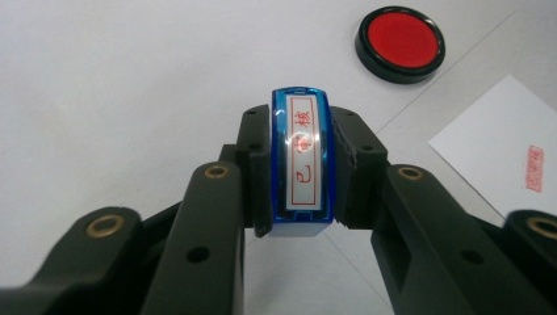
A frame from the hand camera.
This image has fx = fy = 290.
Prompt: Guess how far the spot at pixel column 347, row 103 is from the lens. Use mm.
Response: 208 millimetres.

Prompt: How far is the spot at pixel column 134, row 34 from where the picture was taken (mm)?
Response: 215 millimetres.

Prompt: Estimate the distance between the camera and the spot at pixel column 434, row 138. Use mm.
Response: 202 millimetres.

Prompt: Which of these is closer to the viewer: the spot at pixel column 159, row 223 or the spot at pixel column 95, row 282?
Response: The spot at pixel column 95, row 282.

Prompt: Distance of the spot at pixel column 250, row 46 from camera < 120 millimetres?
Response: No.

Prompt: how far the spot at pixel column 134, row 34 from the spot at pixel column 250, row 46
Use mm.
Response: 88 millimetres.

